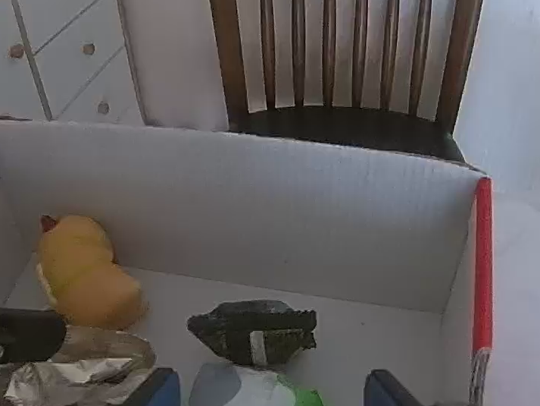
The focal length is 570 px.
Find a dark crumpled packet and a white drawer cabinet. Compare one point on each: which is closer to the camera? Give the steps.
Dark crumpled packet: at (253, 331), depth: about 25.0 cm
White drawer cabinet: at (45, 35), depth: about 81.9 cm
Comparison: 25.0 < 81.9
Closer: dark crumpled packet
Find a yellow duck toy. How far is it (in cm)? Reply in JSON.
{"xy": [90, 281], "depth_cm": 28.6}
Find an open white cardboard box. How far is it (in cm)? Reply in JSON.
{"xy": [249, 202], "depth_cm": 28.3}
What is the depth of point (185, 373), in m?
0.30
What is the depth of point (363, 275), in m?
0.30
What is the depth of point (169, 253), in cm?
32.8
